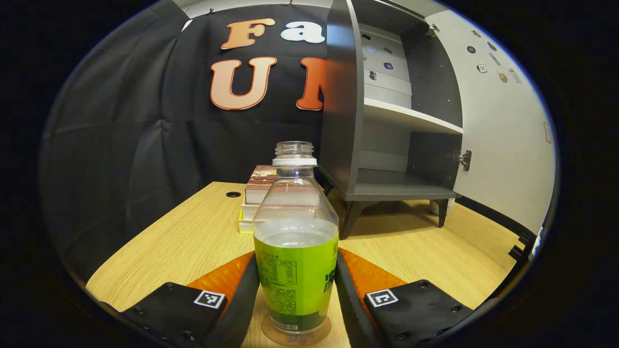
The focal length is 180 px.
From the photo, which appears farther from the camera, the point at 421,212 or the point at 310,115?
the point at 310,115

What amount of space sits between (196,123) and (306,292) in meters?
0.856

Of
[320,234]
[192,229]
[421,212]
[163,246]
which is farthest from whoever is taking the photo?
[421,212]

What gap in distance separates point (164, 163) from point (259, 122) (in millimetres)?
503

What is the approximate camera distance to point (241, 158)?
73.0 centimetres

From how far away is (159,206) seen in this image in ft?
1.852

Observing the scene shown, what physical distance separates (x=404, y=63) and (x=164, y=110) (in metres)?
1.130

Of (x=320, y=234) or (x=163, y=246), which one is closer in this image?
(x=320, y=234)

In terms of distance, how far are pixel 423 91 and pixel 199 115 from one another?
967 mm

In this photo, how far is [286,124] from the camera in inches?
27.48

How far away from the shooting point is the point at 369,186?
1.287ft

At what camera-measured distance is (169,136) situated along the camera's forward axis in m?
0.597

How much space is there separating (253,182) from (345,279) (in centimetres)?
34.5

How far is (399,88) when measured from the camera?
552 mm

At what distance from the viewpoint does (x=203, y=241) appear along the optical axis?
11.71 inches

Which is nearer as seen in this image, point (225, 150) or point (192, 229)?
point (192, 229)

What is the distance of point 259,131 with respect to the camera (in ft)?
2.292

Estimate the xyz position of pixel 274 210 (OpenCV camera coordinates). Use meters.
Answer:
(-0.022, 0.027, 0.108)

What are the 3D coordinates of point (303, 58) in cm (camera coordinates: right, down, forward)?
(-1.4, -59.3, 61.9)

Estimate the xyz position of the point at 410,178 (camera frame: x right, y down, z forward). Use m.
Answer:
(0.338, 0.017, 0.510)

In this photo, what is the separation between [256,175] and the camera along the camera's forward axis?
1.513 feet

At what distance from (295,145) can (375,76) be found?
2.096 ft

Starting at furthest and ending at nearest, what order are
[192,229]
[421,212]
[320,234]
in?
1. [421,212]
2. [192,229]
3. [320,234]
